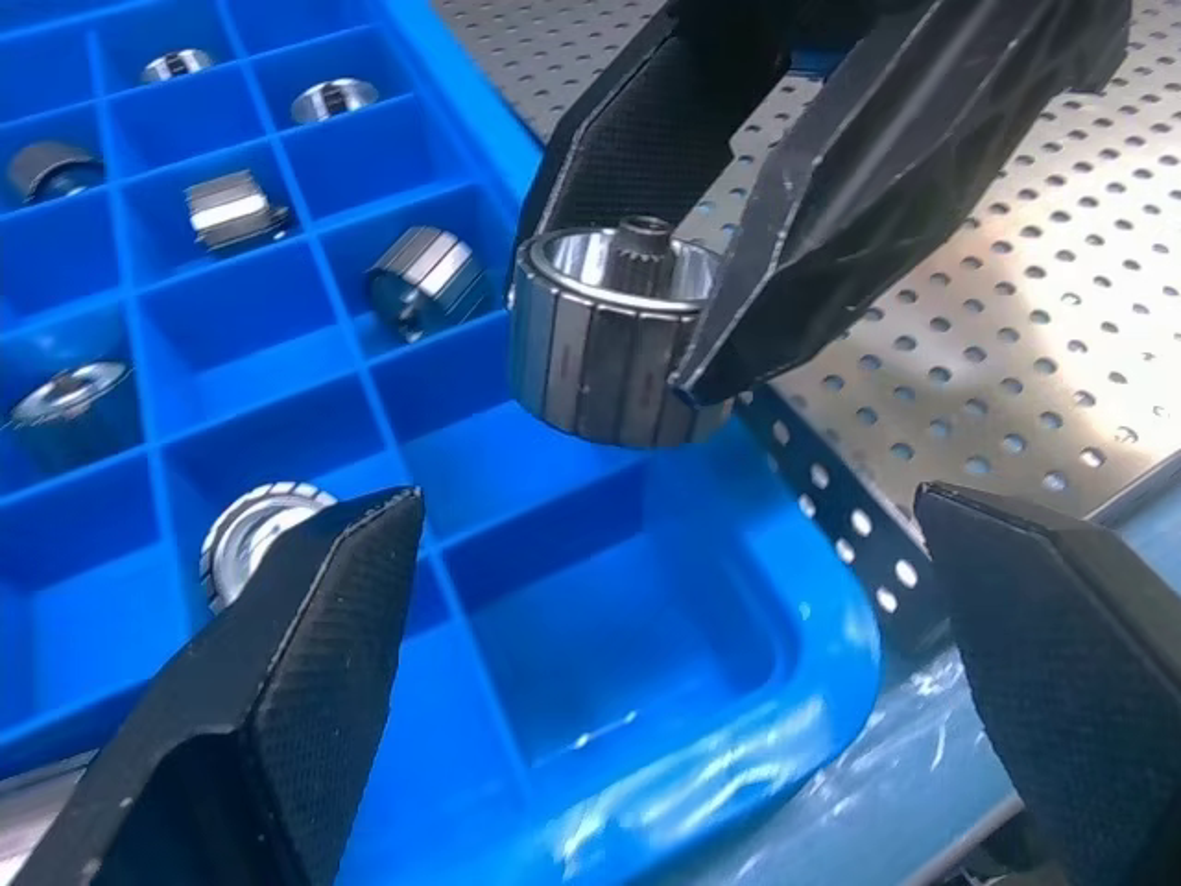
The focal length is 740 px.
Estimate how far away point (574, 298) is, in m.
0.099
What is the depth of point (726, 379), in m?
0.093
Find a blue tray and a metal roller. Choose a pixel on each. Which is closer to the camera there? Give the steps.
Blue tray: pixel (641, 646), depth ≈ 17.8 cm
Metal roller: pixel (604, 299), depth ≈ 9.8 cm
Comparison: 9.8 < 17.8
Closer to the camera: metal roller
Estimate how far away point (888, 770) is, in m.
0.169
